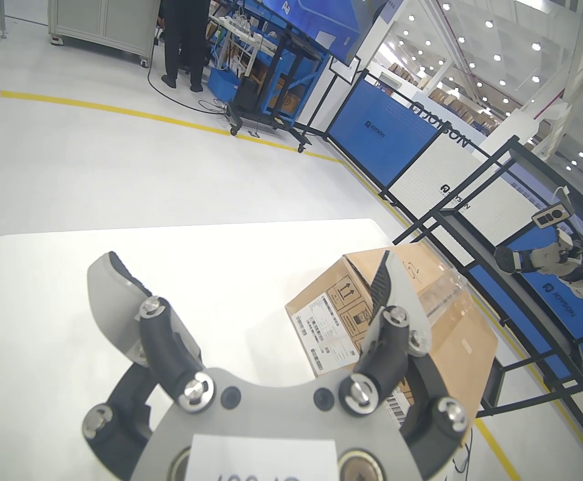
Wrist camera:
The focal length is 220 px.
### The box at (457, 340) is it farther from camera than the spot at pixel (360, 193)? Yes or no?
No.

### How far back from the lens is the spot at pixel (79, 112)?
Approx. 1.42 meters.

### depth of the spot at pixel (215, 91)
Approx. 2.76 meters.

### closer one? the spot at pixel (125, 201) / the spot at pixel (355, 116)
The spot at pixel (125, 201).

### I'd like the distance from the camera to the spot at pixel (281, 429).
Approx. 0.05 meters.

